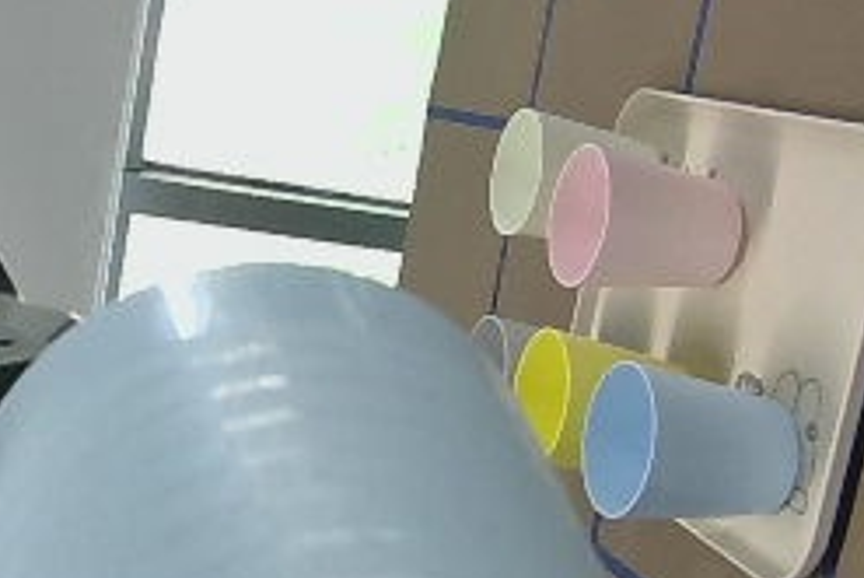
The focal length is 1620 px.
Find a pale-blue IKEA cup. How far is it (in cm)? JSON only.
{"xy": [676, 443], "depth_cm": 74.9}
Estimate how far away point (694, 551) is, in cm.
87.2
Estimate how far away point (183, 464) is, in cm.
14.0
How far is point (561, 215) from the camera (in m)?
0.887
